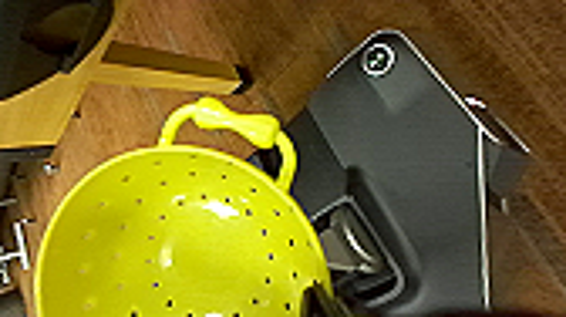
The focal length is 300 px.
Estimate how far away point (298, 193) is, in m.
0.689
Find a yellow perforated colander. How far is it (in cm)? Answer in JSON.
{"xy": [180, 241], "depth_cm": 15.4}
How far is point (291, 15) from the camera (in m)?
0.970
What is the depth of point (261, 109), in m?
1.080
